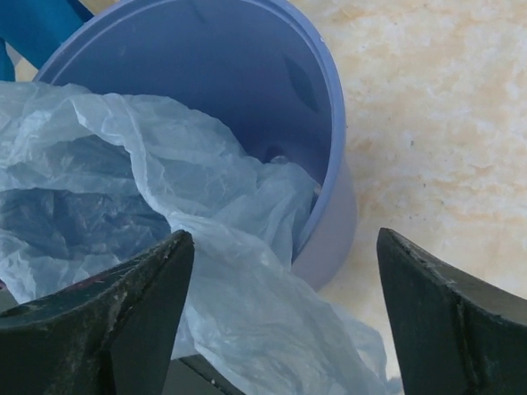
Which direction, left or right, aligns the end effector with the bagged bin @ (99, 172)? left
How far is the trash bin @ (204, 41) from me, looking through this camera in cm? No need to be exact. 32
After going 5 cm forward, am I still short of the bagged bin @ (99, 172)? Yes
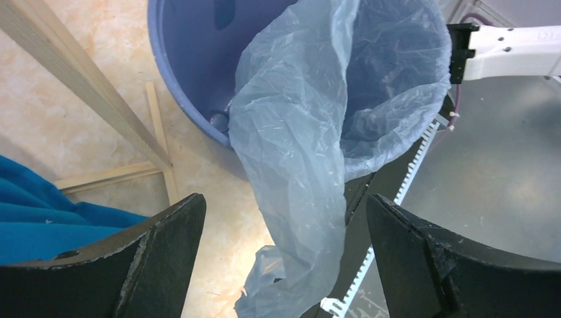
Which direction, left or right, aligns the end effector with the wooden post @ (30, 22)? left
How far is the bagged bin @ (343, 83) from me, looking through this camera in cm? No need to be exact. 18
After going 7 cm forward, am I still short of the wooden post @ (30, 22)? No
